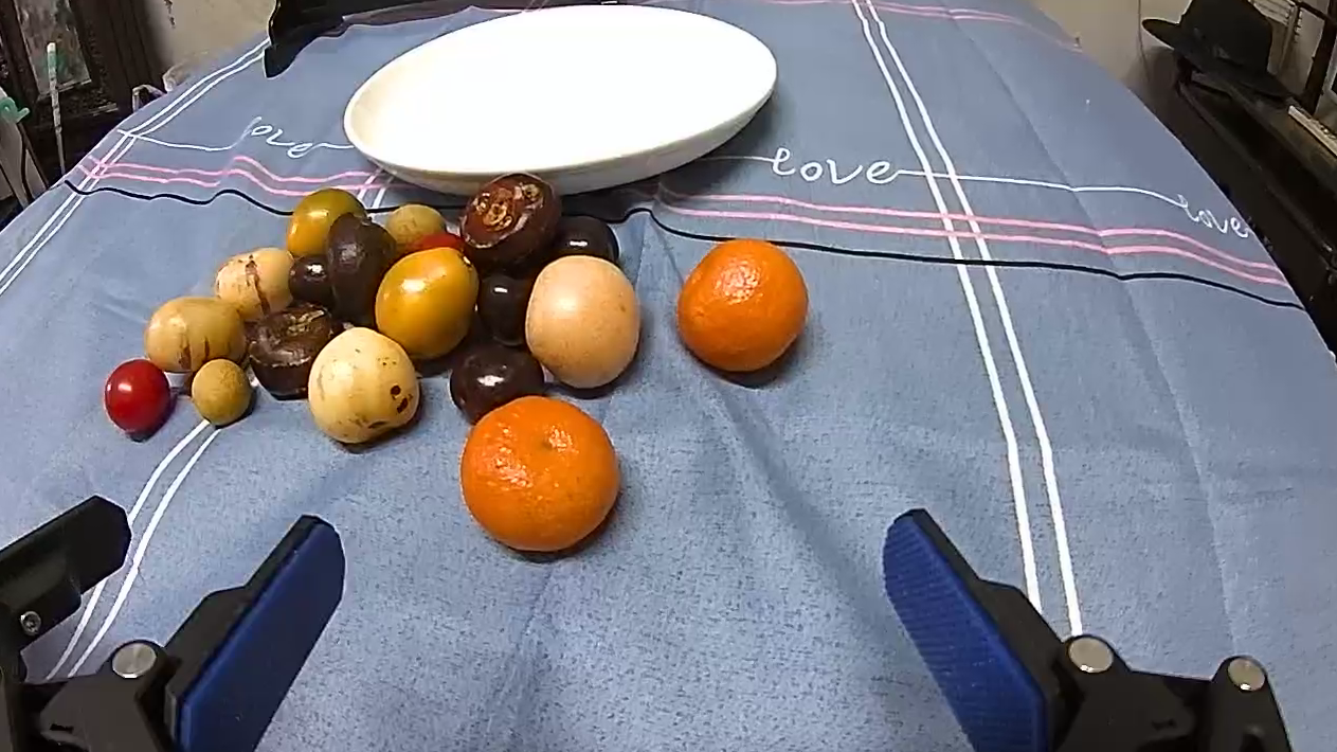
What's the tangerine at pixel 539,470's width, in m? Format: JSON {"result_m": 0.044}
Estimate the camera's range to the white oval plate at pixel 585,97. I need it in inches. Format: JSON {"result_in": 15.3}
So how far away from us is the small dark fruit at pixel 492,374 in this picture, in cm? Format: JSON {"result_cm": 21.1}
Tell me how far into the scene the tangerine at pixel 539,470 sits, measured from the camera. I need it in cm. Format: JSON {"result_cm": 16.9}
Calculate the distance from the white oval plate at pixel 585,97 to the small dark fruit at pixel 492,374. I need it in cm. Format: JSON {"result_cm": 24.1}
